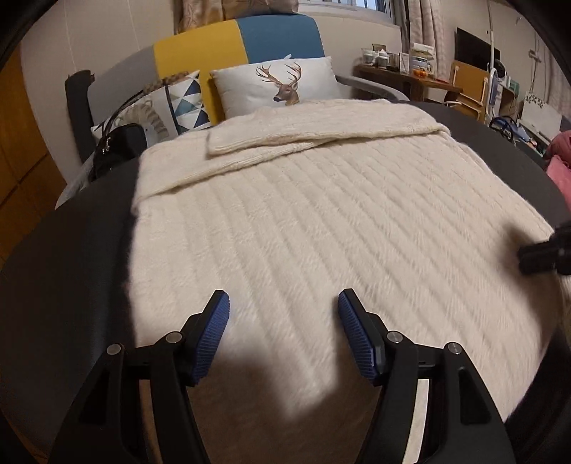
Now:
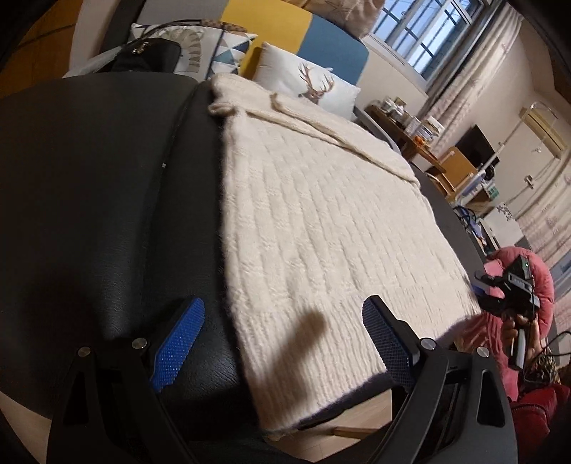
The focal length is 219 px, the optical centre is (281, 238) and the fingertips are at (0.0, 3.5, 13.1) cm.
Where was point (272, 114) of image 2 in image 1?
[197, 172]
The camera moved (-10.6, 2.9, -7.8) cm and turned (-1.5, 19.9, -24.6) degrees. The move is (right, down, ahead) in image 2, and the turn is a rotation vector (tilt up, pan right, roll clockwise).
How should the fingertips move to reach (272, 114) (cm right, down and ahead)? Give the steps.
In image 1: (197, 172)
Lens distortion: significant, but it mostly cancels in the depth
Corrected for the turn = (197, 172) rotated by (1.5, -19.9, 24.6) degrees = (141, 99)
Disparity in x = 141 - 272 = -131 px
Pixels from centre = 141 - 281 = -140 px
Depth = (focal length * move right - pixels from centre * move ahead) / disparity = (219 * (-10.6) - (-140) * (-7.8)) / (-131) = (-2321.4 - 1092) / (-131) = -3413.4 / (-131) = 26.1 cm
Right of the camera ~ -1.2 cm
Down from the camera ~ -16.7 cm
Offset = (right, down, depth) - fingertips = (-1.2, -16.7, 26.1) - (0.0, 3.5, 13.1) = (-1.2, -20.2, 13.0) cm
Is that point where the fingertips would close? no
